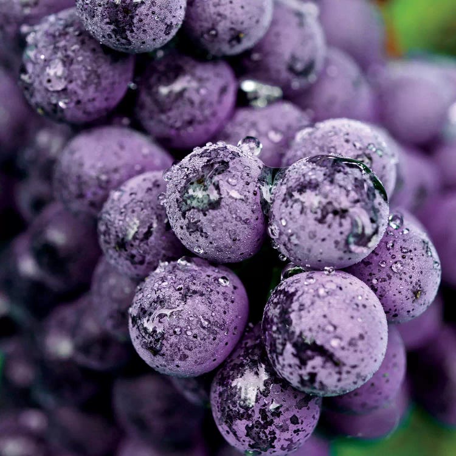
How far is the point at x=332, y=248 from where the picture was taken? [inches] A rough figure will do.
Its depth is about 4 in.

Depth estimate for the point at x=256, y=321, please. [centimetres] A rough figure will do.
10 cm, roughly.

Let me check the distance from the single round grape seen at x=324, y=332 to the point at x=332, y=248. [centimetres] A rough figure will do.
Estimated: 1 cm.

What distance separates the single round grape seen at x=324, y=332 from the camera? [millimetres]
I'd say 88 mm.

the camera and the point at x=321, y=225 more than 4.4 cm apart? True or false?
True

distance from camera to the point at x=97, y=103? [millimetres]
About 112 mm.

